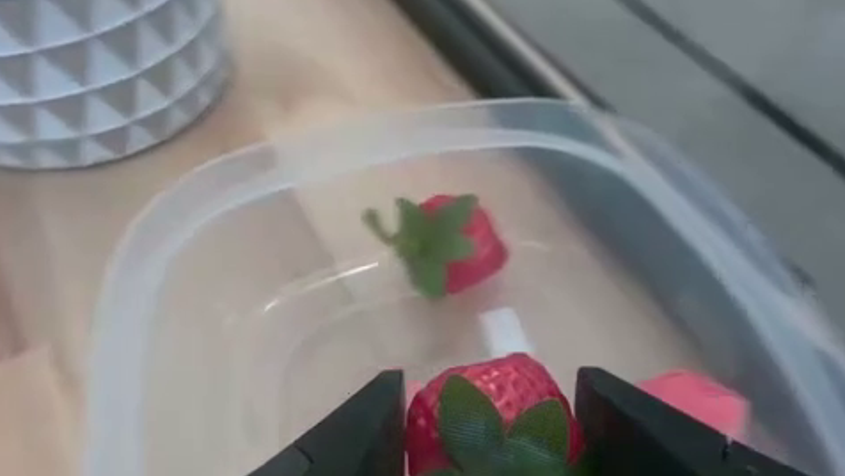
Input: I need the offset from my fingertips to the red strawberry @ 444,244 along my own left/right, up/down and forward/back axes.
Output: Left: 8 mm / up: 9 mm / forward: 69 mm
